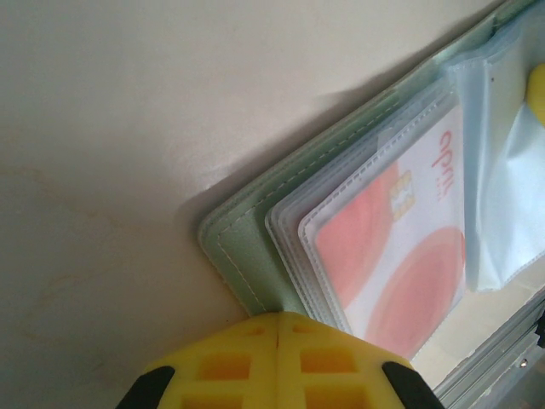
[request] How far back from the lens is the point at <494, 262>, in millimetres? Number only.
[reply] 132
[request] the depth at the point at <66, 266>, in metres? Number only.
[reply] 0.058
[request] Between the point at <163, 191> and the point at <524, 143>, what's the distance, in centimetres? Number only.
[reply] 12.7
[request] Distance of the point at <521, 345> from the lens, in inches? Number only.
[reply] 11.5
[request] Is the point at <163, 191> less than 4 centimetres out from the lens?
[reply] no
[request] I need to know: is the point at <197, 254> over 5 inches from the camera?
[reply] no
